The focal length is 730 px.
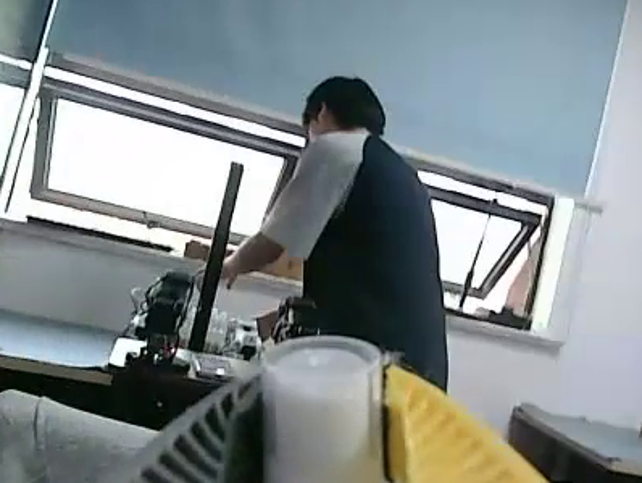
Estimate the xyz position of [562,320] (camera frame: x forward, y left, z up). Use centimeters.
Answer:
(254.6, -85.4, -28.0)

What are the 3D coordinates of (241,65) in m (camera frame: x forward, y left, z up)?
(2.291, 0.250, 0.551)

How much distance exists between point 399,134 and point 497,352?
82.8 cm

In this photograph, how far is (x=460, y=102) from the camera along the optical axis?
2.435 m

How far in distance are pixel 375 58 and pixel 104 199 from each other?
98.4 centimetres

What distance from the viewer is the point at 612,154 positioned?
101.37 inches

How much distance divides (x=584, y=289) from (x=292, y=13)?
1.386m

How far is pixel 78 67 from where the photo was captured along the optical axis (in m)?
2.226

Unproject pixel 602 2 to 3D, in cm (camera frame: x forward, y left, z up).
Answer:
(254.0, -99.8, 84.7)

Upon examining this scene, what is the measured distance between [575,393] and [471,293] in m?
0.507

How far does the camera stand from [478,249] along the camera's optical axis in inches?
99.79

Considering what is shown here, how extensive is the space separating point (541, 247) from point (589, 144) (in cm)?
40.2

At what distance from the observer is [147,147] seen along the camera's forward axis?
2.369m

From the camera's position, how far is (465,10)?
243.8 centimetres

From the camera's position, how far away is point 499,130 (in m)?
2.460

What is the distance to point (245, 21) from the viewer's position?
2.294 m

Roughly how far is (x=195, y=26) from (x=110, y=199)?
0.609 metres

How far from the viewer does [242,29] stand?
7.524 feet
